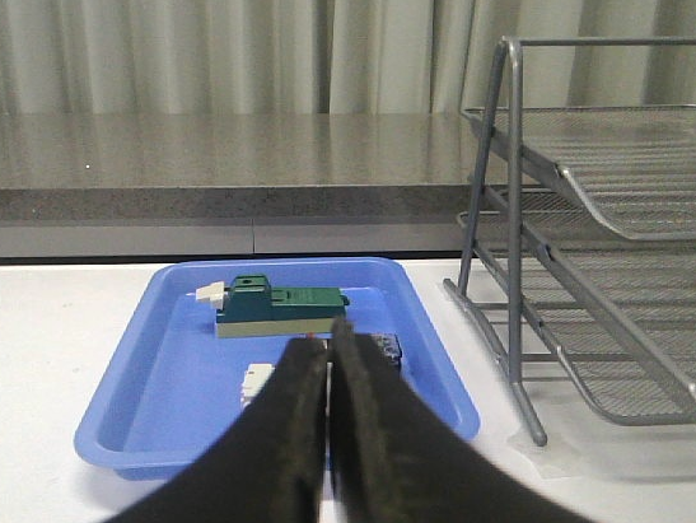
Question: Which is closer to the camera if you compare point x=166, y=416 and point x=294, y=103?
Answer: Point x=166, y=416

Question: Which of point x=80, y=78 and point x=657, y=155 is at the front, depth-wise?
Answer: Point x=657, y=155

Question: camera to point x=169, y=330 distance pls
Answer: 58.4 cm

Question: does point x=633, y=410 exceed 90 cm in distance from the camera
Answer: No

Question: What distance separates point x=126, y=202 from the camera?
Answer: 72.0 cm

